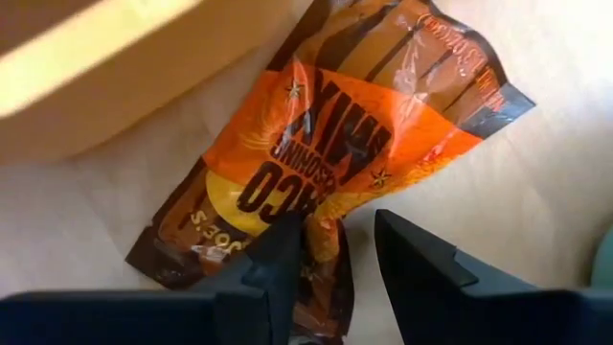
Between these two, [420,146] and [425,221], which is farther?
[425,221]

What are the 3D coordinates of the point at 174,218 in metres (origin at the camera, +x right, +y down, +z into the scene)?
(-0.042, 0.015, 0.100)

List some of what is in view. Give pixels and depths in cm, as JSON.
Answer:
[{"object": "orange-brown foil sachet", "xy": [326, 152], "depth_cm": 9.2}]

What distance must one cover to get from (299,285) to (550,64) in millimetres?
117

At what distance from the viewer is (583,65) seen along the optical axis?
4.36 inches

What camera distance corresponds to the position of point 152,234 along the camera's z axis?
100mm

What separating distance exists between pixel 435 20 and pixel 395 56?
1.4cm

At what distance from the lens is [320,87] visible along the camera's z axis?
0.298 ft

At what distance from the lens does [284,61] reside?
9.8cm

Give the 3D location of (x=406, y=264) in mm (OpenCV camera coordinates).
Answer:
(26, 24, 79)

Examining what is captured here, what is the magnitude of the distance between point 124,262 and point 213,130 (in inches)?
2.02

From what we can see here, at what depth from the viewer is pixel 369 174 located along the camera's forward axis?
89 mm

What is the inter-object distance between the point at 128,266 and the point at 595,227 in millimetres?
162

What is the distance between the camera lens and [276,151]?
0.310ft

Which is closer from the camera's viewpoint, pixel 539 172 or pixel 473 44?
pixel 473 44

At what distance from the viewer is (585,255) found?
4.31 inches

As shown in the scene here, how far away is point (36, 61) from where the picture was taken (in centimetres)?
5.0
